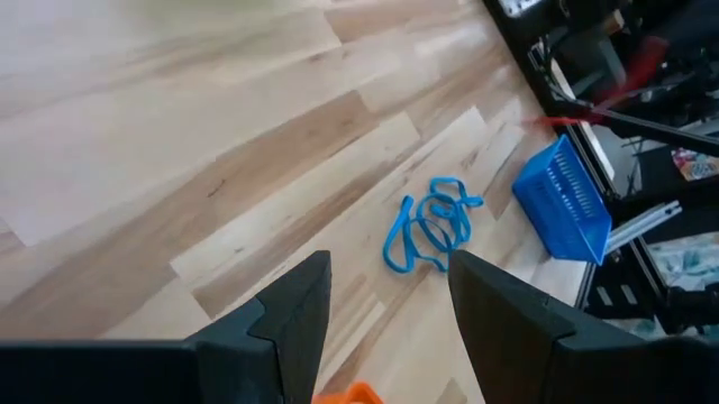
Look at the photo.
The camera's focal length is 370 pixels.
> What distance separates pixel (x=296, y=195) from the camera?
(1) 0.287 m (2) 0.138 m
1
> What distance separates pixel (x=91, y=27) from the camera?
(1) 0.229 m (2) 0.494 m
1
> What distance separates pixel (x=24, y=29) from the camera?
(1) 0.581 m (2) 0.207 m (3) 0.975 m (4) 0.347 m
2
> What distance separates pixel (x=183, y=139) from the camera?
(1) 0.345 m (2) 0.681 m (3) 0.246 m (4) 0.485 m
3
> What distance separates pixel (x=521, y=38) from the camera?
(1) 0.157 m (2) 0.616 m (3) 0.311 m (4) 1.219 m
2
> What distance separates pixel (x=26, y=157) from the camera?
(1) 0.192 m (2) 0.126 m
1
